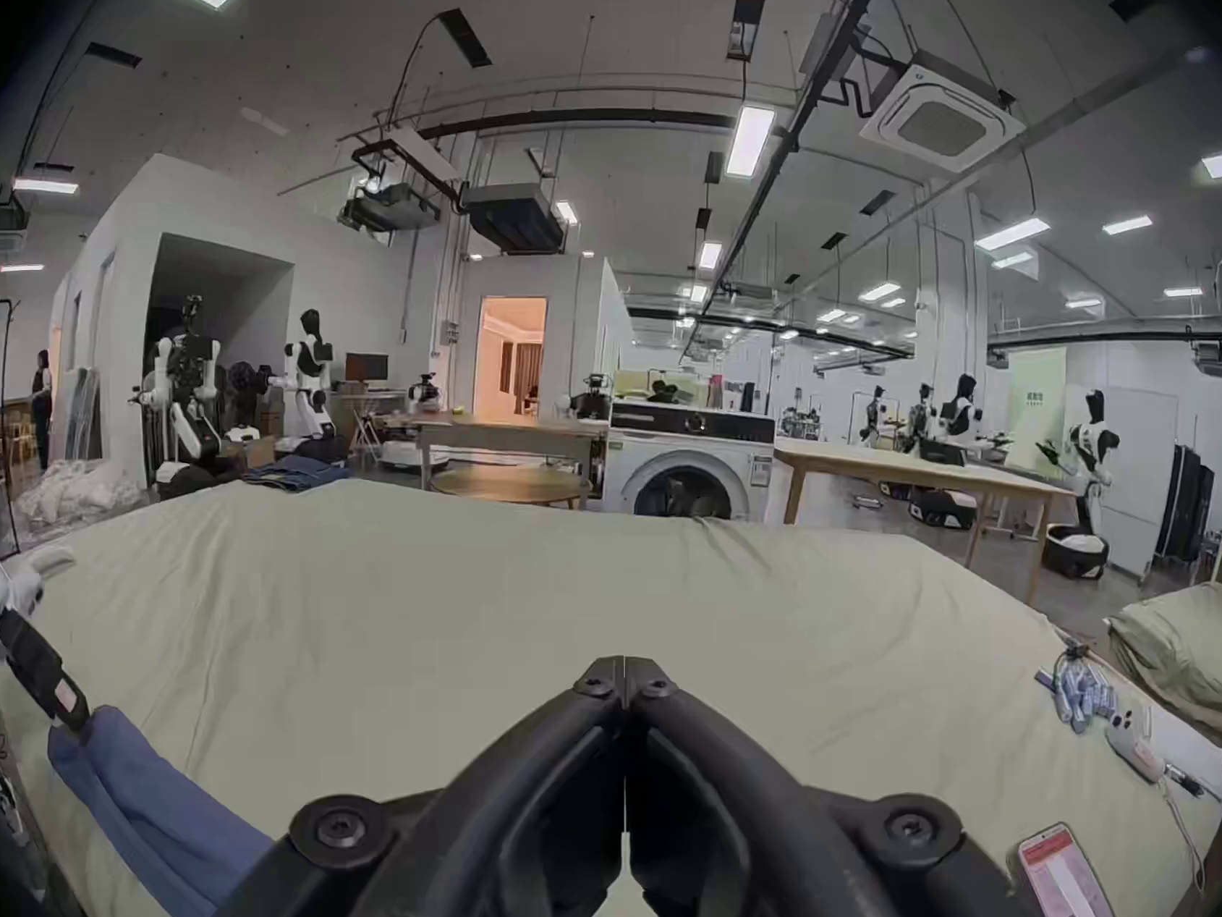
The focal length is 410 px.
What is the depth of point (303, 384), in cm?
292.3
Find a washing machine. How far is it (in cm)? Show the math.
Pixel: (674, 459)
Edges: (606, 455), (771, 470)
Size in the image = sqrt((771 - 606)^2 + (470 - 455)^2) = 166 px
Actual size: about 57.7 cm
Distance from the camera = focal length * actual size / size in the image = 410 * 57.7 / 166 = 142.5 cm
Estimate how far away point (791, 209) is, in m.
6.74
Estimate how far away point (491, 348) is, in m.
6.96
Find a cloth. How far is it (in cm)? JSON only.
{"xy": [351, 637], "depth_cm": 38.5}
